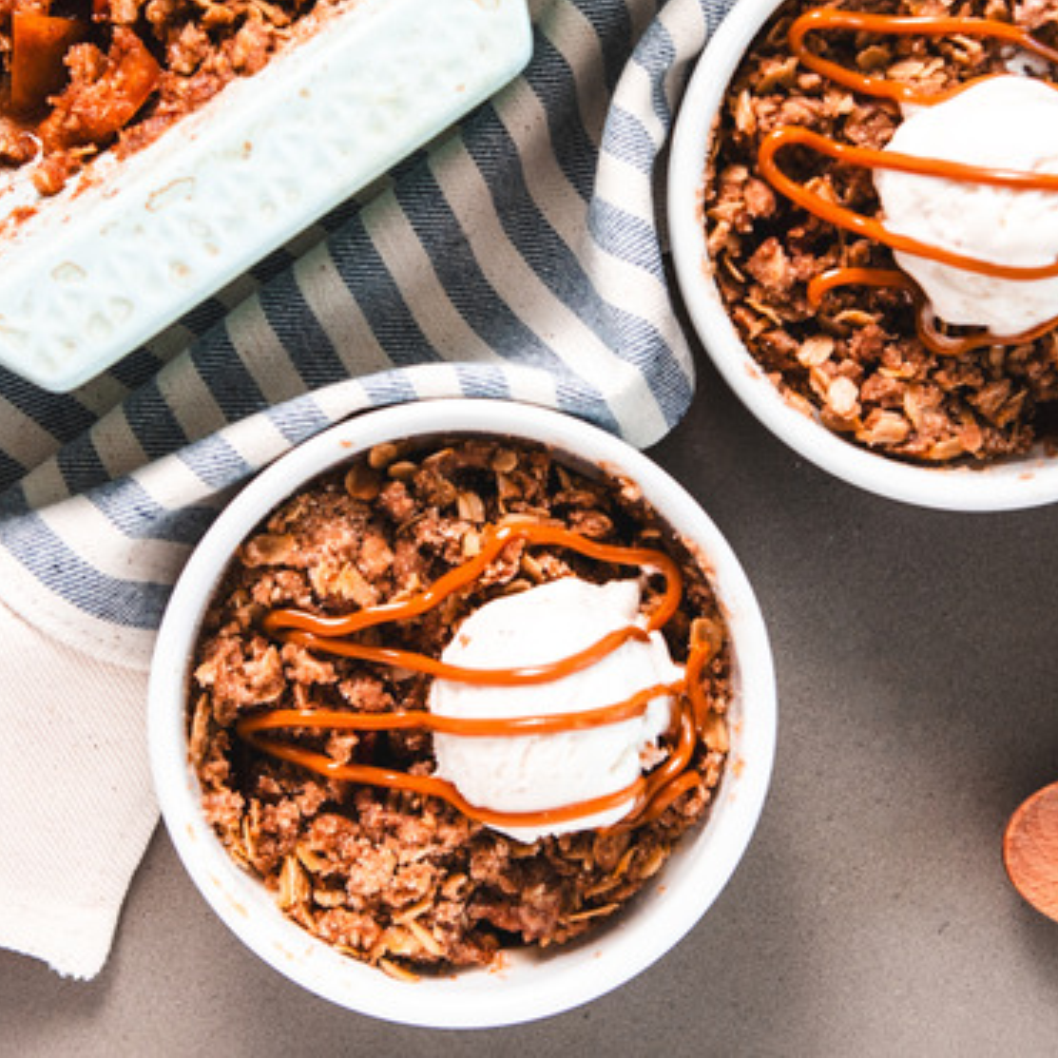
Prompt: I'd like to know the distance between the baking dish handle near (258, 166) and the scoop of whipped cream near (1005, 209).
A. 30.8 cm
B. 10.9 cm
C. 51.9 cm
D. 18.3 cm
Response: B

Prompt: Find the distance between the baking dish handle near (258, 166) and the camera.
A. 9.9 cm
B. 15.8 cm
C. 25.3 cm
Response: C

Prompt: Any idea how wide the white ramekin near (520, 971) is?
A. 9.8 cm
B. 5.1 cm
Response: A

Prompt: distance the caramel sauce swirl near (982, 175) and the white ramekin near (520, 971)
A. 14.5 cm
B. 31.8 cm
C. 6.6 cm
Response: A

